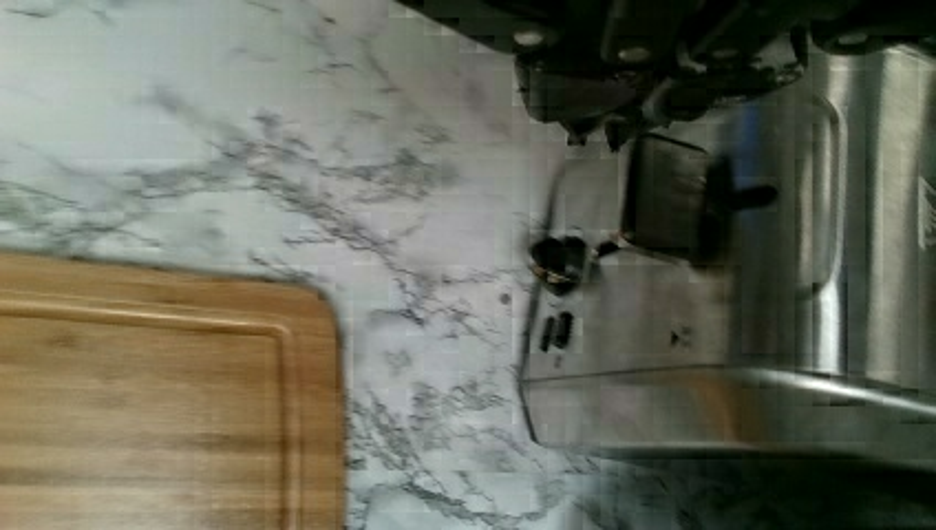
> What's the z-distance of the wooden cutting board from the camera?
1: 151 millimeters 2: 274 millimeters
2: 274 millimeters
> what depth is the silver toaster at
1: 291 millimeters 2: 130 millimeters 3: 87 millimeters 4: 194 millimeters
4: 194 millimeters
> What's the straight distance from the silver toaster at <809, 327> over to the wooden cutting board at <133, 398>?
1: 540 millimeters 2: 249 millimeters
2: 249 millimeters
